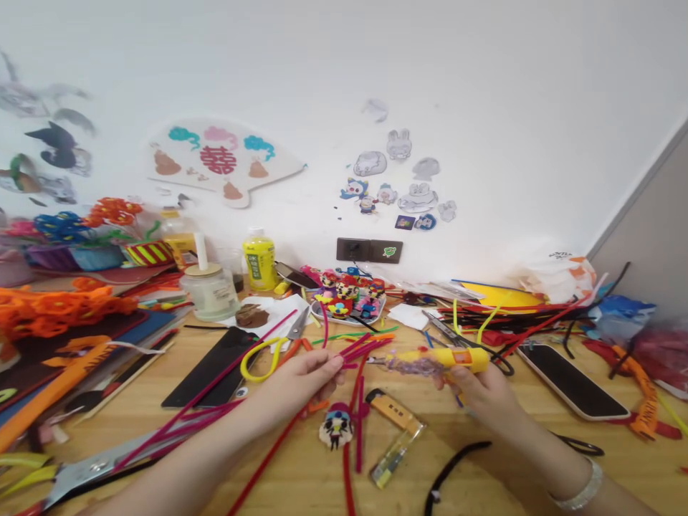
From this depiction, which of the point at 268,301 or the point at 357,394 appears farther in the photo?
the point at 268,301

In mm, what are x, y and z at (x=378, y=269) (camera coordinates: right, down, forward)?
(98, 42, 632)

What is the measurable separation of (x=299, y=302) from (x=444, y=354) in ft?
1.162

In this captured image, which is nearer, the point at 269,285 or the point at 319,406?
the point at 319,406

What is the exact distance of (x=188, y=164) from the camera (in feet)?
1.729

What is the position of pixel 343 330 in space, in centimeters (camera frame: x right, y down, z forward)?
(0.1, 18.7, 45.1)

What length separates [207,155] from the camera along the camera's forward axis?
1.688ft

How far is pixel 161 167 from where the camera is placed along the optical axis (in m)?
0.538

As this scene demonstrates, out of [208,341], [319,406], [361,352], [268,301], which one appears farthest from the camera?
[268,301]

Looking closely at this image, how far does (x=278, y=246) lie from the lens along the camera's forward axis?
629 millimetres

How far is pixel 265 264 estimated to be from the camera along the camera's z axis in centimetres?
55.5

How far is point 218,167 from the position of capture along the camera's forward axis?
1.723 ft

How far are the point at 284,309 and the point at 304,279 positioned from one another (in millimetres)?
107

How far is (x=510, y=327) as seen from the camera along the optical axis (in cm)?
43.4

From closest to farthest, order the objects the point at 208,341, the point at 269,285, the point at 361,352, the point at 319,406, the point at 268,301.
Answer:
the point at 319,406
the point at 361,352
the point at 208,341
the point at 268,301
the point at 269,285

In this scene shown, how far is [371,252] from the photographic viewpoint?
596 mm

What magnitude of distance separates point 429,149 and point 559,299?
0.556m

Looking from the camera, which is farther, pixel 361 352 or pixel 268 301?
pixel 268 301

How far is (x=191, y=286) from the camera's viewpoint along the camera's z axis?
1.486 ft

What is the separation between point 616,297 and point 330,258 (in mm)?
676

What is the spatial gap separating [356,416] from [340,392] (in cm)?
5.2

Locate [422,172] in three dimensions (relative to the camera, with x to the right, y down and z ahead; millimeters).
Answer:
(174, -250, 481)

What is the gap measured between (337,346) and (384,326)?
0.349ft
